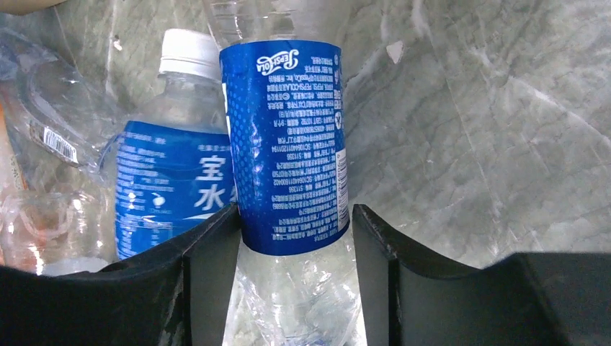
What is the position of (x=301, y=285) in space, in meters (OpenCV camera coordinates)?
(-0.006, 0.067, 0.184)

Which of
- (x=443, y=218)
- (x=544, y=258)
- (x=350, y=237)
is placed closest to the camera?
(x=544, y=258)

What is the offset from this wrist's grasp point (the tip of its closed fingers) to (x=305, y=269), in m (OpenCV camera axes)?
(0.002, 0.038, 0.033)

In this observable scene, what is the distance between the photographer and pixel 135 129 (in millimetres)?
141

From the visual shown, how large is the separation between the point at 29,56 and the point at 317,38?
0.209 m

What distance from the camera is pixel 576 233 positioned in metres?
0.127

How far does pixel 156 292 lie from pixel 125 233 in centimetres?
9.6

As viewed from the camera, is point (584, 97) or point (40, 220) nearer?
point (584, 97)

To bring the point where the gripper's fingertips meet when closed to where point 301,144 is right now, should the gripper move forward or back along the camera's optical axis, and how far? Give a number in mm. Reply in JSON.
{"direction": "back", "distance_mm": 32}

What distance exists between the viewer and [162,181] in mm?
140

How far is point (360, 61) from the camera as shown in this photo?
15.4 centimetres

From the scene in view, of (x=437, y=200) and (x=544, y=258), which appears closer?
(x=544, y=258)

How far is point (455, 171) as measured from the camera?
0.470 ft

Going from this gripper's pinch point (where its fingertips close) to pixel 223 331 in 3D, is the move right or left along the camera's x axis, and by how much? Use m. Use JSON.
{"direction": "left", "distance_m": 0.027}

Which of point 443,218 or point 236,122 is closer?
point 236,122

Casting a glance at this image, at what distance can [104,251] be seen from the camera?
233mm

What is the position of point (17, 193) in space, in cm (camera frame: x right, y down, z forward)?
(-21.1, 1.6, 22.2)

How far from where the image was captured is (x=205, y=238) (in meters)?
0.097

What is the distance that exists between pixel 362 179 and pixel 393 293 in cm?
8.8

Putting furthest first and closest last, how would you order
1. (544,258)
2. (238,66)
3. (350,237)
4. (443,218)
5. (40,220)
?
1. (40,220)
2. (350,237)
3. (443,218)
4. (238,66)
5. (544,258)

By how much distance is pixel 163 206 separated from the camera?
0.140 m

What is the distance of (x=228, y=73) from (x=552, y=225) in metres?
0.147

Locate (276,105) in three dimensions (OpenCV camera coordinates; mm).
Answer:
(-13, -24, 114)

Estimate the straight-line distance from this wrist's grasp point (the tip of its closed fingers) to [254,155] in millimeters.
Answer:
43

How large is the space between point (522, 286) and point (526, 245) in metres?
0.123

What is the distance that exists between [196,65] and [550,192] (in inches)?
6.65

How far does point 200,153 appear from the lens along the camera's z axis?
5.63 inches
